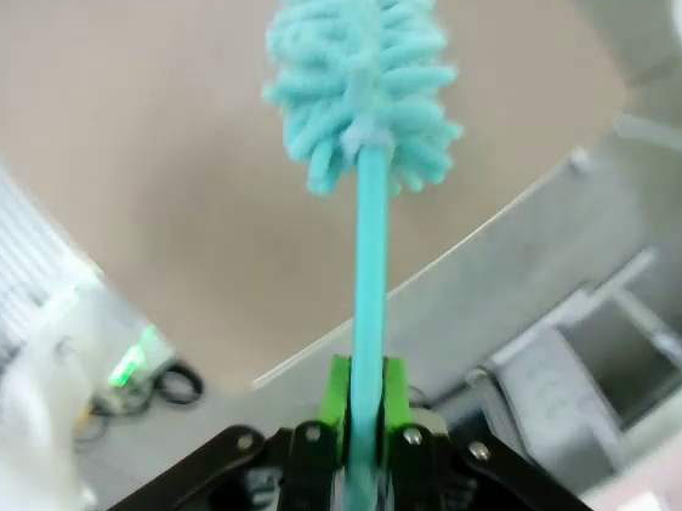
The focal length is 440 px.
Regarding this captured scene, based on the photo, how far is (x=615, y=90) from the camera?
35.3cm

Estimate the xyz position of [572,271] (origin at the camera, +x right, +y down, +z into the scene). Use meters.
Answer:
(0.696, 0.047, 1.213)

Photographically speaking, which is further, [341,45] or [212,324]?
[212,324]

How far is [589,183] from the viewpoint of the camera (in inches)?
44.14

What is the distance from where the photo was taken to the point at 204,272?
0.47 metres

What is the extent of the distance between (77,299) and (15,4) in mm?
486

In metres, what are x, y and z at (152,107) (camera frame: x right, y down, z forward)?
(-0.190, -0.150, 0.403)

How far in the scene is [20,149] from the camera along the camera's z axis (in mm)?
430

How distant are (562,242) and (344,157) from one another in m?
1.22

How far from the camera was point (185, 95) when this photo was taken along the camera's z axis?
39.7 cm

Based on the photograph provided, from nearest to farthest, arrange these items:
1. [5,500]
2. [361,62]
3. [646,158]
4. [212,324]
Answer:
[361,62]
[5,500]
[212,324]
[646,158]

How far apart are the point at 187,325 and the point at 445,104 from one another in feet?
1.22

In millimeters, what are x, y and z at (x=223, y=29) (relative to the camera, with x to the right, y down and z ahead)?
(-109, -212, 370)

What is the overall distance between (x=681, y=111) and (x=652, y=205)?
14.00 inches

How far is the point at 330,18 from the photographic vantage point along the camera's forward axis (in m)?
0.15

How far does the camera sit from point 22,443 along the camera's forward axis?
13.93 inches

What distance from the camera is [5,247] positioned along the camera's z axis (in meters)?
0.63

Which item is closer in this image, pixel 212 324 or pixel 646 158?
pixel 212 324

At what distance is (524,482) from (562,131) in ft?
1.23

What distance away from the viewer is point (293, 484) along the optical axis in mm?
91

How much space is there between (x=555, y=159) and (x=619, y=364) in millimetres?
1327

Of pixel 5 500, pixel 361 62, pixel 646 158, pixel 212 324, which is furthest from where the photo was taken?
pixel 646 158

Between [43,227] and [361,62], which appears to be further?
[43,227]
